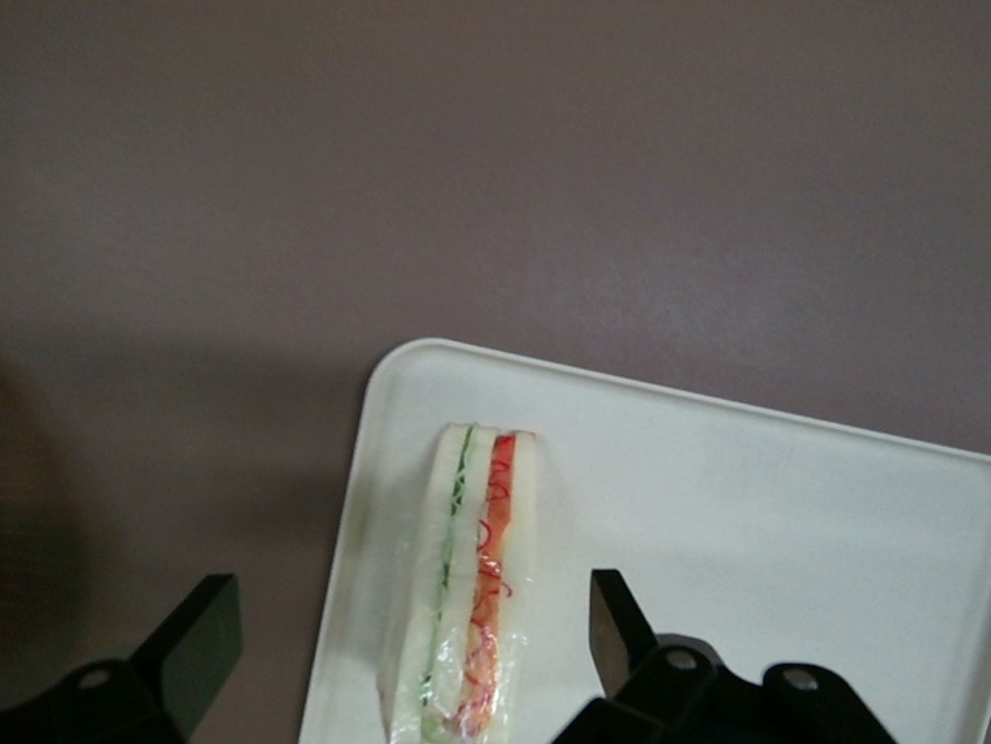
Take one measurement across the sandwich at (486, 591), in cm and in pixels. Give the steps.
True size ≈ 5.3 cm
Edge pixels: (412, 579), (529, 599)
Size in pixels = √((529 − 412)² + (599 − 579)²) = 119 px
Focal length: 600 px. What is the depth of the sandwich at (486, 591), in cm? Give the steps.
Distance from the camera = focal length × true size ÷ size in pixels = 600 × 5.3 ÷ 119 = 26.7 cm
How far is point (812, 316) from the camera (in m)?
0.32
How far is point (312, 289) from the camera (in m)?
0.31
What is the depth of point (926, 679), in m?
0.34
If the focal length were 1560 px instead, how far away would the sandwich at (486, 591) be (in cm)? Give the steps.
Distance from the camera = focal length × true size ÷ size in pixels = 1560 × 5.3 ÷ 119 = 69.5 cm
